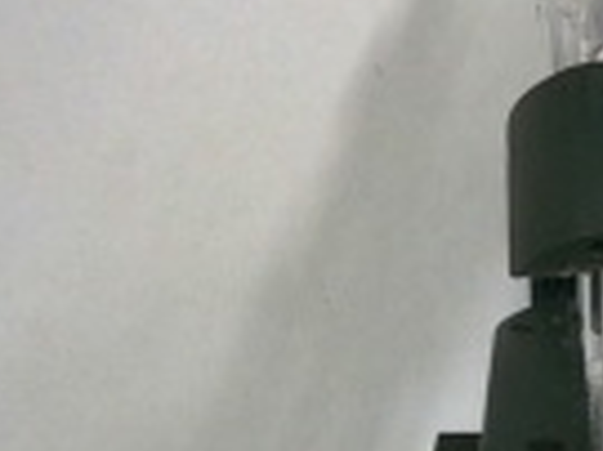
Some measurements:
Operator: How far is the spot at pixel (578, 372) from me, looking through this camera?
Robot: 8.3cm
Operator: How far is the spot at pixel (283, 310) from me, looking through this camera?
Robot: 15.5cm
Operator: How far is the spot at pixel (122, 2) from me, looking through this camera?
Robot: 17.2cm
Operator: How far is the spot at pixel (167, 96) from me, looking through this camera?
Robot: 16.7cm
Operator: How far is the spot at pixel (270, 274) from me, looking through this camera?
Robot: 15.7cm
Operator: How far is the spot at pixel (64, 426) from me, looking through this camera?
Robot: 15.0cm
